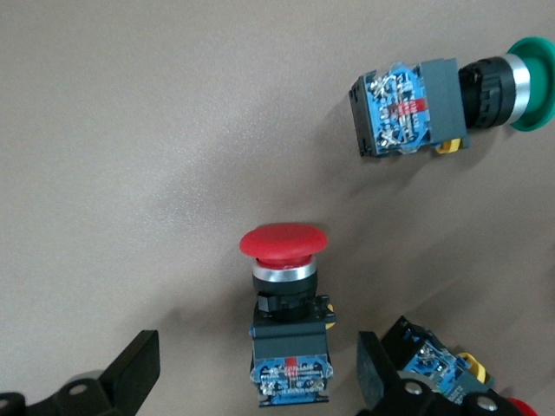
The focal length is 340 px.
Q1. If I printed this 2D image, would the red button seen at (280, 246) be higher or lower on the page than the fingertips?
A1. Higher.

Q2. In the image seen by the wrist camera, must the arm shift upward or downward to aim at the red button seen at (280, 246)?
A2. Up.

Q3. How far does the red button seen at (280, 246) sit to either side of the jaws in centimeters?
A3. Right: 1.1 centimetres.

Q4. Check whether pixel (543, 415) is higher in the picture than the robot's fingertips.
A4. No.

